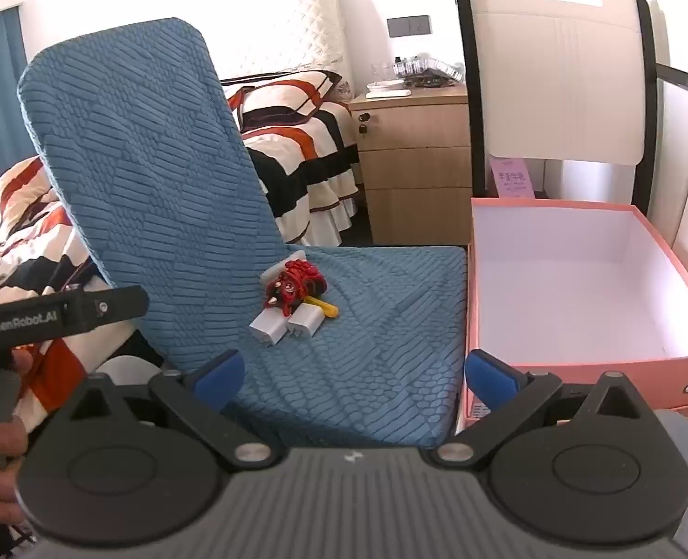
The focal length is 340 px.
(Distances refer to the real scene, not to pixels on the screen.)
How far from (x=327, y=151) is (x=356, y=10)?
0.740m

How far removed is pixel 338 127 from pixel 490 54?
789mm

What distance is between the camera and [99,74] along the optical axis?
0.318 metres

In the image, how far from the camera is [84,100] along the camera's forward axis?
0.308 metres

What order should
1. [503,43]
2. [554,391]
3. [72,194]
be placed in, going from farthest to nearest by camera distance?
[503,43]
[72,194]
[554,391]

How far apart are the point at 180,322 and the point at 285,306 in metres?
0.164

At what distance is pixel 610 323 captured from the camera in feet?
1.289

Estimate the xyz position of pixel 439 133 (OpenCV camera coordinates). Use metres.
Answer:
(0.303, -0.467, 1.003)

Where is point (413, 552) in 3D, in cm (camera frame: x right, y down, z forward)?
(0.9, 3.7, 3.5)

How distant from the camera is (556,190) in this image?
120.0 cm

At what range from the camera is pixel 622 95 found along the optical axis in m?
0.354

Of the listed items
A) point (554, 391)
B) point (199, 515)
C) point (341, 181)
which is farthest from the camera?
point (341, 181)

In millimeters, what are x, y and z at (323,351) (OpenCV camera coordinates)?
(-29, 101, 478)

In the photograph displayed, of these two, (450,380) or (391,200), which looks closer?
(450,380)

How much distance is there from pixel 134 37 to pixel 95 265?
36.3 cm

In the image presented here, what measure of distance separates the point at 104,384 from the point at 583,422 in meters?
0.115

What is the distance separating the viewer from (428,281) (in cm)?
55.2

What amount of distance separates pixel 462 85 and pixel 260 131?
706mm

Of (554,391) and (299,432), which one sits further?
(299,432)

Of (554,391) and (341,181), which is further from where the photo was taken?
(341,181)

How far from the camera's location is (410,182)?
1.149 meters

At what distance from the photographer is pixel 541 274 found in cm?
51.4

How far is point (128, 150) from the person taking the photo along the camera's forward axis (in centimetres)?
38.2
